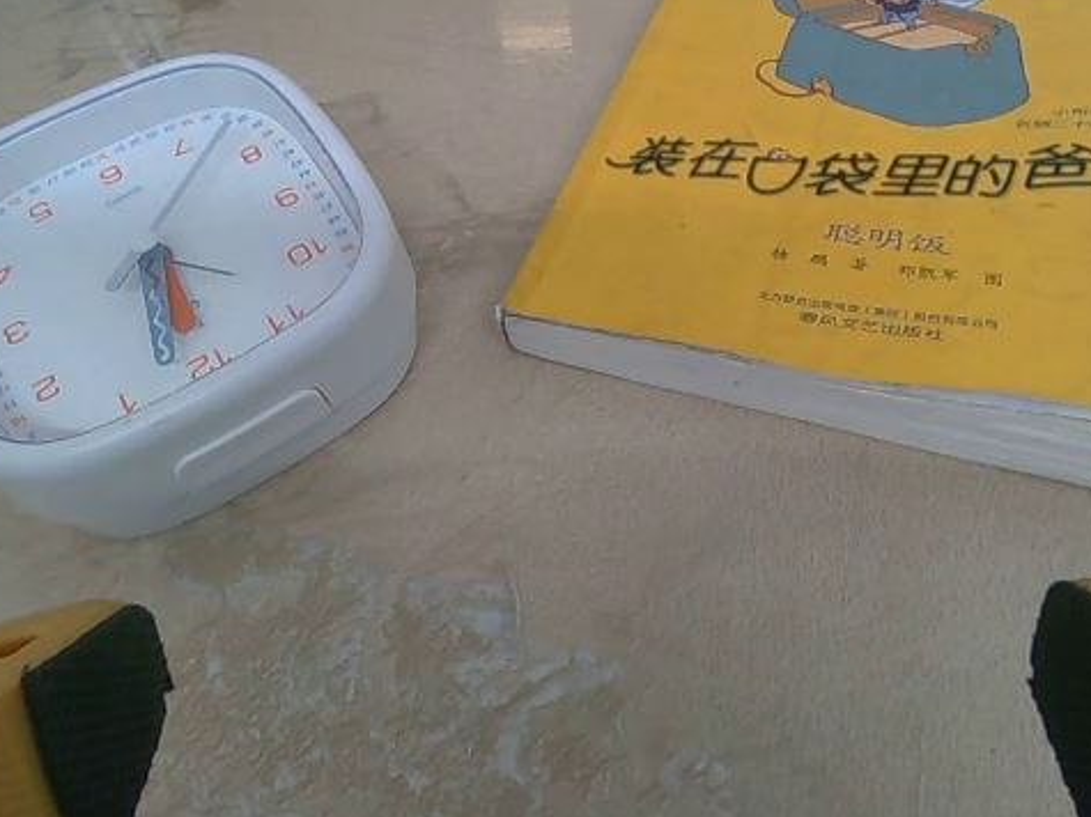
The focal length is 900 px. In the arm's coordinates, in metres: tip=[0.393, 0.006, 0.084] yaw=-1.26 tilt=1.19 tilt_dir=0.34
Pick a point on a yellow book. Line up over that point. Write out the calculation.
Yellow book: pixel (912, 150)
Going straight down, the gripper lands at: (617, 795)
Error right in the picture ≈ 0.073 m
Error up in the picture ≈ 0.131 m
Picture right, in the arm's axes = (cos(yaw), sin(yaw)) = (cos(-1.26), sin(-1.26)) = (0.306, -0.952)
Picture up, in the arm's axes = (-sin(yaw), cos(yaw)) = (0.952, 0.306)
Move = error right × picture right + error up × picture up = 0.073 × (0.306, -0.952) + 0.131 × (0.952, 0.306) = (0.147, -0.029) m
New position = tip + move = (0.393, 0.006) + (0.147, -0.029) = (0.540, -0.023) m
Length of the move = √(0.147² + (-0.029)²) = 0.150 m
Lined up before the move (within 0.02 m)? 0.150 ≥ 0.02, so no
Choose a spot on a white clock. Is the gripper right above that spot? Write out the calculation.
White clock: pixel (145, 285)
Going straight down, the gripper lands at: (617, 795)
Error right in the picture ≈ -0.092 m
Error up in the picture ≈ 0.085 m
Picture right, in the arm's axes = (cos(yaw), sin(yaw)) = (cos(-1.26), sin(-1.26)) = (0.306, -0.952)
Picture up, in the arm's axes = (-sin(yaw), cos(yaw)) = (0.952, 0.306)
Move = error right × picture right + error up × picture up = -0.092 × (0.306, -0.952) + 0.085 × (0.952, 0.306) = (0.053, 0.114) m
New position = tip + move = (0.393, 0.006) + (0.053, 0.114) = (0.446, 0.120) m
Length of the move = √(0.053² + 0.114²) = 0.126 m
Lined up (within 0.02 m)? 0.126 ≥ 0.02, so no
